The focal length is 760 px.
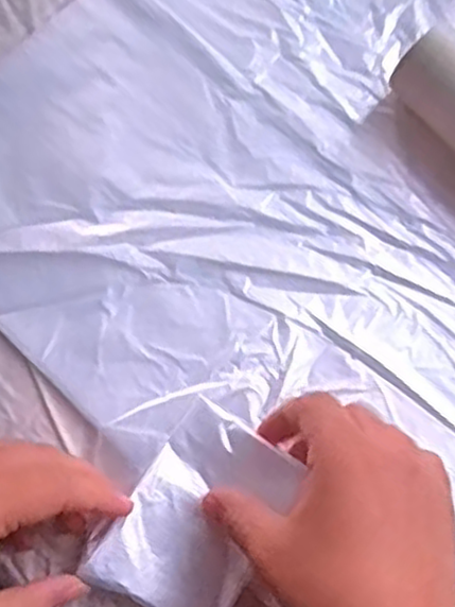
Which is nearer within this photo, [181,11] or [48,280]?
[48,280]

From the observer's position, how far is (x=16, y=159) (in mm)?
383

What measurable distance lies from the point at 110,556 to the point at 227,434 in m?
0.07

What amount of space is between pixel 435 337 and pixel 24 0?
0.929 feet

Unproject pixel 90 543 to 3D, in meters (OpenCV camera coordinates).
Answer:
(-0.060, 0.105, 0.321)

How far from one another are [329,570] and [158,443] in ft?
0.36

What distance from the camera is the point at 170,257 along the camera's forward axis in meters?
0.38

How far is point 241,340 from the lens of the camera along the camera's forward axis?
36.3 centimetres

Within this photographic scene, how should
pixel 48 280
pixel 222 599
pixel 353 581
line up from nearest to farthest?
1. pixel 353 581
2. pixel 222 599
3. pixel 48 280

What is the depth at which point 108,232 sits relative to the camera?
14.80 inches

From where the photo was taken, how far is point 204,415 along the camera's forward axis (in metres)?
0.34

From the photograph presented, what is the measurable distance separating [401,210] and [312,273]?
57 millimetres

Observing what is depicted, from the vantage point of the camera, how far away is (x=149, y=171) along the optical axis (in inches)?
15.29

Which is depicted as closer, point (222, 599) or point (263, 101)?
point (222, 599)

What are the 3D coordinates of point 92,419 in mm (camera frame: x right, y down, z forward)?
(-63, 54, 345)

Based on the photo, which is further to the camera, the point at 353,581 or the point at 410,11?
the point at 410,11

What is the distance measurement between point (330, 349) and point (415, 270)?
60mm

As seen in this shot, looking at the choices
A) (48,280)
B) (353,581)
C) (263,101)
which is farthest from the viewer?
(263,101)

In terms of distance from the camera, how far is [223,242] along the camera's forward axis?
0.38 m

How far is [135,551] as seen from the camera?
0.32 metres

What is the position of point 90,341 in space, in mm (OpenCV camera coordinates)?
(-65, 18, 358)

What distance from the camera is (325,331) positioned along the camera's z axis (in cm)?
36.7

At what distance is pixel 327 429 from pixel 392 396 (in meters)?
0.07
